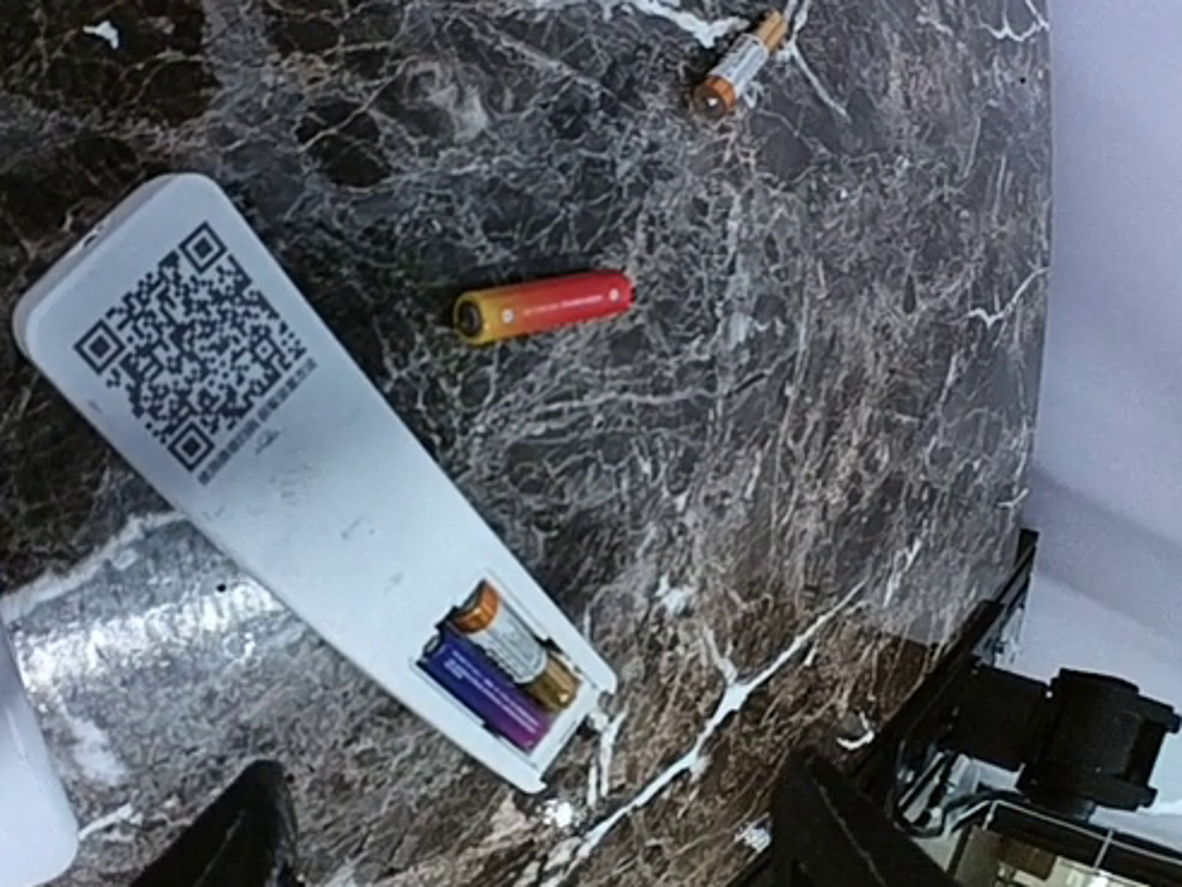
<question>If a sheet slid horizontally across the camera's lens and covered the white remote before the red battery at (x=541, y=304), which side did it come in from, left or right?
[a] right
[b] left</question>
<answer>[b] left</answer>
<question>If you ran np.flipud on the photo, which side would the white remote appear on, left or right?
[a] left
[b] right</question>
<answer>[a] left</answer>
